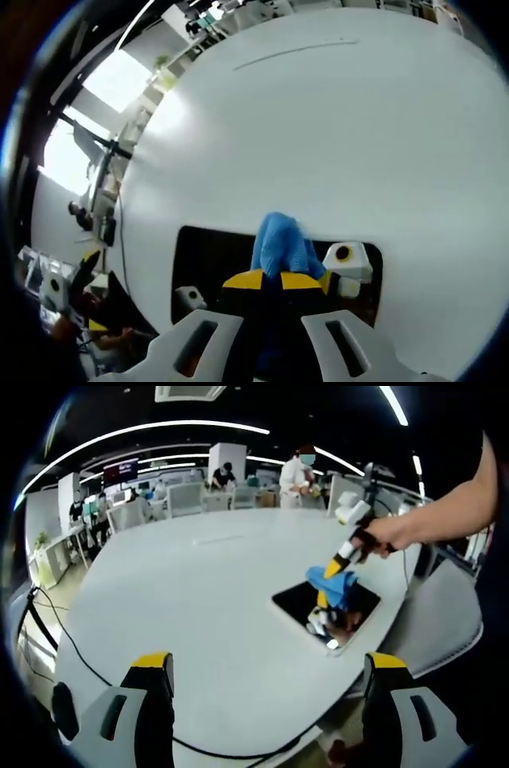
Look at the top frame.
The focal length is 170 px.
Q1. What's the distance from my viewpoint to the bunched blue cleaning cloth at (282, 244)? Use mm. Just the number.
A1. 108

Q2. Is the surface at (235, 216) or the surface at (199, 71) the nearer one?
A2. surface at (235, 216)

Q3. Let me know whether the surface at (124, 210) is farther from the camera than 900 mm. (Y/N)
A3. N

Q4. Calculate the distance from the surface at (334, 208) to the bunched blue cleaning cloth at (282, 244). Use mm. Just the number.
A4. 57

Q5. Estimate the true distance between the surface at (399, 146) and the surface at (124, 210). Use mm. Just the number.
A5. 589

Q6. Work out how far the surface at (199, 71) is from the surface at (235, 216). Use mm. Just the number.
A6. 626

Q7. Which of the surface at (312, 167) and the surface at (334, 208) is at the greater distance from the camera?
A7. surface at (312, 167)

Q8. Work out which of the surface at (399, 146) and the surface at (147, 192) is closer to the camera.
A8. surface at (399, 146)

